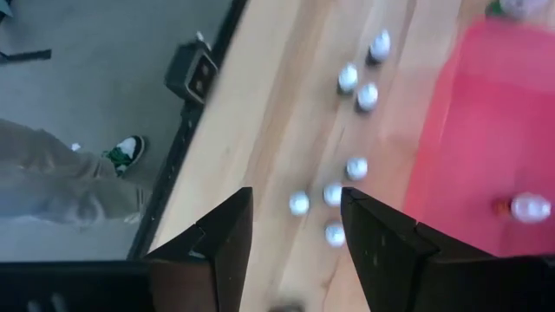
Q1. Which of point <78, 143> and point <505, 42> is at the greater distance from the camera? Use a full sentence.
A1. Checking point <78, 143> against point <505, 42>, the farther from the camera turns out to be point <78, 143>.

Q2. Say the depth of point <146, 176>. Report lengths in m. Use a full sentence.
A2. The picture puts point <146, 176> at a depth of 1.21 m.

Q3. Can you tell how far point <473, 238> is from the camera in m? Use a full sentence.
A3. Measured from the camera, point <473, 238> is 0.26 m away.

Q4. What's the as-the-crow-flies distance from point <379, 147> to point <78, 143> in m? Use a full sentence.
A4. A string stretched from point <379, 147> to point <78, 143> would measure 1.44 m.

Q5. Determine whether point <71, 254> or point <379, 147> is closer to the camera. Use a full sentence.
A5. Measured from the camera, the closer of point <71, 254> and point <379, 147> is point <379, 147>.

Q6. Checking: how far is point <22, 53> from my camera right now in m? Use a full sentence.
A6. Seen from the camera, point <22, 53> lies at a depth of 1.43 m.

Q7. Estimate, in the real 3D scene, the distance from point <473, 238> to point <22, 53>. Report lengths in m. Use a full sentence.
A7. A straight line from point <473, 238> to point <22, 53> would be 1.98 m long.

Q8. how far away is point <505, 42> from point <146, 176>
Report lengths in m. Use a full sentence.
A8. The vector from point <146, 176> to point <505, 42> has a length of 1.24 m.

